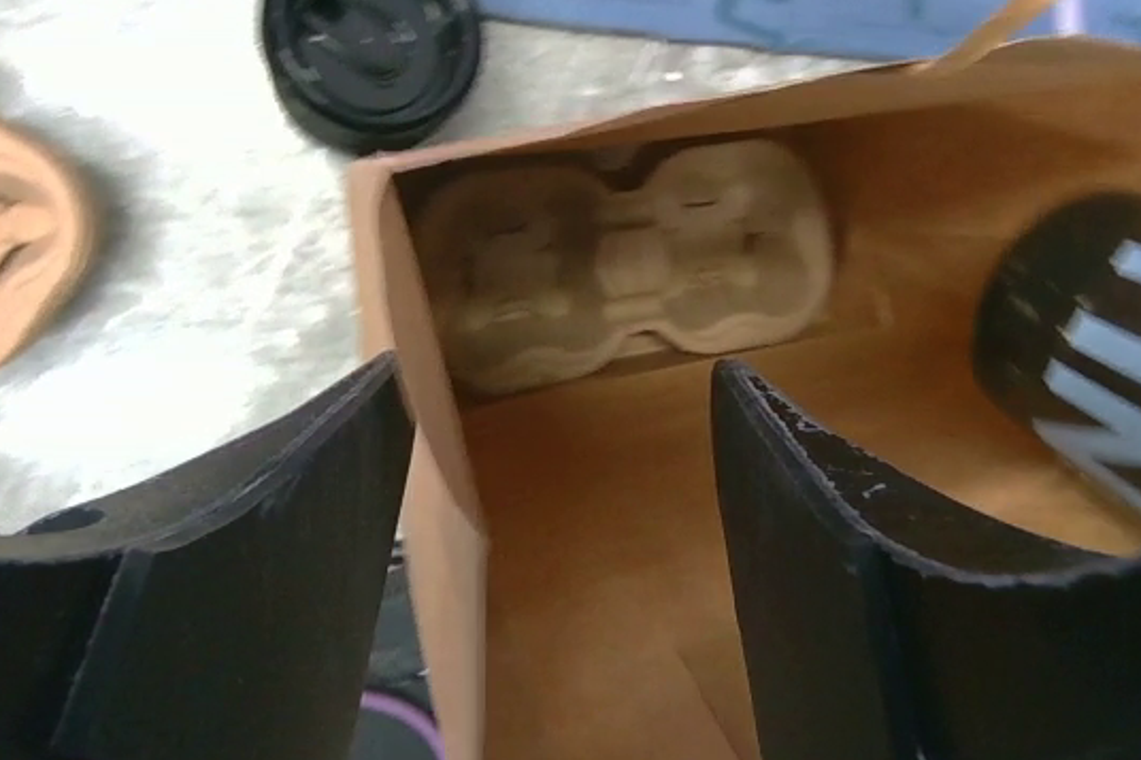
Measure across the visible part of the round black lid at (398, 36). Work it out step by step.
Actual size ≈ 8.8 cm
Edges: (260, 36), (482, 36)
Size in pixels = 482 − 260 = 222 px
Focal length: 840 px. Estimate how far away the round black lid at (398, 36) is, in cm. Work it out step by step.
Distance from the camera = focal length × actual size ÷ size in pixels = 840 × 8.8 ÷ 222 = 33.3 cm
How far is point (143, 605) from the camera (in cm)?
6.1
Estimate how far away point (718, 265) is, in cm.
44.6
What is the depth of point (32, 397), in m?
0.38
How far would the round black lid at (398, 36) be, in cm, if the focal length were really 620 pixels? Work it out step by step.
Distance from the camera = focal length × actual size ÷ size in pixels = 620 × 8.8 ÷ 222 = 24.6 cm
